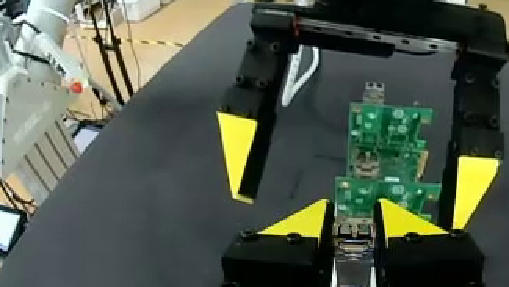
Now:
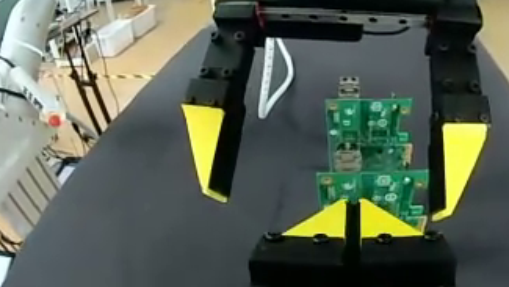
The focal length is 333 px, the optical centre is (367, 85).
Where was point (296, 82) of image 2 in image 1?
[321, 70]
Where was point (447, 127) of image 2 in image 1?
[462, 159]
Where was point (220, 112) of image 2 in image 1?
[253, 123]
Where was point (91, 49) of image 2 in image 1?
[117, 13]
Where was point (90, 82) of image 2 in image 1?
[113, 46]
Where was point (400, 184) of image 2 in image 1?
[412, 194]
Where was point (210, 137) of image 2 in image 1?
[243, 146]
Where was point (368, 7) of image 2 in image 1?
[402, 29]
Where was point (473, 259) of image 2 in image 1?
hidden
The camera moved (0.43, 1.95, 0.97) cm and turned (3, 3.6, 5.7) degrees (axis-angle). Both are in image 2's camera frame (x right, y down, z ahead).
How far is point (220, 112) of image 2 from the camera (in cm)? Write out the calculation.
Same point in image 1: (253, 123)
Lens distortion: too large to triangulate
Depth ≈ 12.9 cm
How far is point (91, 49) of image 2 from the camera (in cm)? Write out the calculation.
Same point in image 1: (117, 13)
Lens distortion: too large to triangulate
Depth ≈ 228.8 cm
